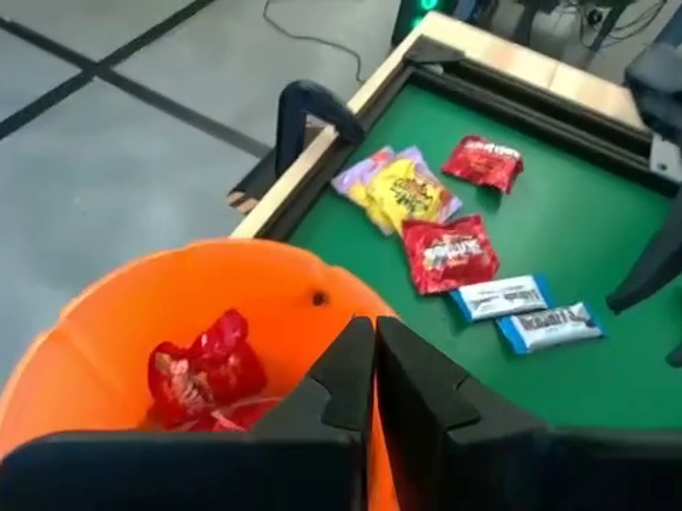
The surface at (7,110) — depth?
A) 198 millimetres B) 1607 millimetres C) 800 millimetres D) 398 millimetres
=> B)
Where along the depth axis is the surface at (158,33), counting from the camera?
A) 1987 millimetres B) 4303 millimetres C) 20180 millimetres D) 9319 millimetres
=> A)
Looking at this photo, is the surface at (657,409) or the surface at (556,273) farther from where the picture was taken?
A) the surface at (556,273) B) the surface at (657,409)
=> A)
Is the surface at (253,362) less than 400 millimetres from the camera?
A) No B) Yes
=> B)
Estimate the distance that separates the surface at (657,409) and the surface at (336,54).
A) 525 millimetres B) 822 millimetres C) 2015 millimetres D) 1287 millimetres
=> C)
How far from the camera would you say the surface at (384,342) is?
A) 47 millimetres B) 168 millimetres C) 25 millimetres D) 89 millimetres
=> D)
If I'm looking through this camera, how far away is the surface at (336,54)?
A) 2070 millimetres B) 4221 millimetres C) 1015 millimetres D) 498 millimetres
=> A)
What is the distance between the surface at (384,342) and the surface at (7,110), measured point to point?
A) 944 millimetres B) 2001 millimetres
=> B)
